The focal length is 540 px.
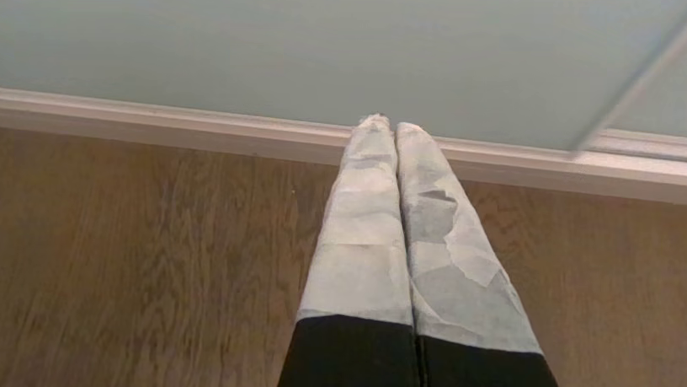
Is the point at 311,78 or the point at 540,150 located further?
the point at 540,150

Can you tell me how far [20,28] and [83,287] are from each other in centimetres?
31.9

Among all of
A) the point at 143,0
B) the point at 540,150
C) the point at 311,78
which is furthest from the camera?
the point at 540,150

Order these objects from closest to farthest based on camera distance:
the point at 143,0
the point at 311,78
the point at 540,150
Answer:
the point at 143,0 < the point at 311,78 < the point at 540,150

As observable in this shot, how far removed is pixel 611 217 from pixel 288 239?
451 mm

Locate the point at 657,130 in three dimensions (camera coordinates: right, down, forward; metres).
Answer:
(0.372, -0.075, 0.641)

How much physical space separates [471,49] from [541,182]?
0.290 meters

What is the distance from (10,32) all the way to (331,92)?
366 mm

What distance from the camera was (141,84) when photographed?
67.7cm

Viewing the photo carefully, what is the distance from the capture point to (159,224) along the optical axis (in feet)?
2.388

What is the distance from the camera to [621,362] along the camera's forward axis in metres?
0.690

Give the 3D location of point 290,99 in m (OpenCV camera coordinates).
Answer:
(-0.066, -0.117, 0.671)

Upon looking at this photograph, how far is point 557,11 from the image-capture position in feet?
1.590

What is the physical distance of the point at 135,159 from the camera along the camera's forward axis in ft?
2.499

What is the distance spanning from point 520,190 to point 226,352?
45.1 cm

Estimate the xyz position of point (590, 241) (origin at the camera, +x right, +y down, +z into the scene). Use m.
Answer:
(0.338, 0.065, 0.748)

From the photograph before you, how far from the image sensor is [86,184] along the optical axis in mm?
744

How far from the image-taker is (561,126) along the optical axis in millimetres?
650

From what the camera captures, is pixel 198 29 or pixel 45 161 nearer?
pixel 198 29

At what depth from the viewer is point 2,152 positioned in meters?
0.756

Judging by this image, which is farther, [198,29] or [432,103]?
[432,103]

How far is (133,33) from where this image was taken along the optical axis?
0.573 m

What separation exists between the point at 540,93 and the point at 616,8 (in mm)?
135
